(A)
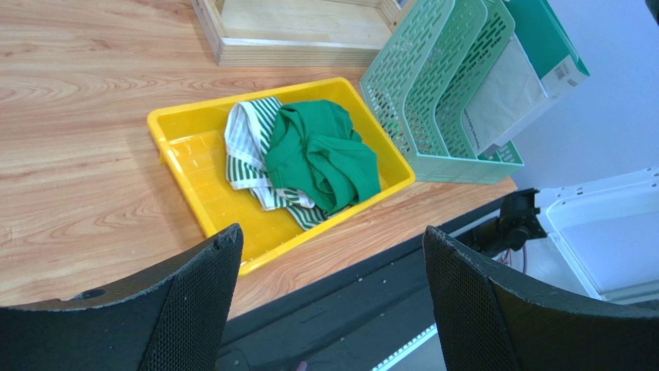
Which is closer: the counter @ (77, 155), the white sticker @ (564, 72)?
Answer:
The counter
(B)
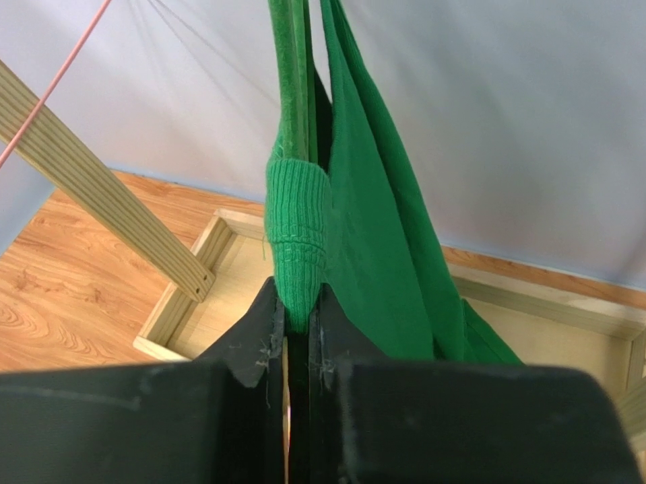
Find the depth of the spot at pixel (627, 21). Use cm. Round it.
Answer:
30 cm
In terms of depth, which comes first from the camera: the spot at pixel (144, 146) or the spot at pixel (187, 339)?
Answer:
The spot at pixel (187, 339)
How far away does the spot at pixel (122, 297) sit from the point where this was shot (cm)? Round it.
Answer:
69 cm
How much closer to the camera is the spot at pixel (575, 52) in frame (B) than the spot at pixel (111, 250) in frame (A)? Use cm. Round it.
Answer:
7 cm
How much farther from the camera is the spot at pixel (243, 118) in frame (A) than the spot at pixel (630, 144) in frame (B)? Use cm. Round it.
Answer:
13 cm
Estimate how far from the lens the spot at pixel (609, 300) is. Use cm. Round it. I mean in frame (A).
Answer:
78 cm
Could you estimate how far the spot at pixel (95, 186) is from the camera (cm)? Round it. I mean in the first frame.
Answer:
42 cm
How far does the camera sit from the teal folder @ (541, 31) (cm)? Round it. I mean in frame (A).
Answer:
57 cm
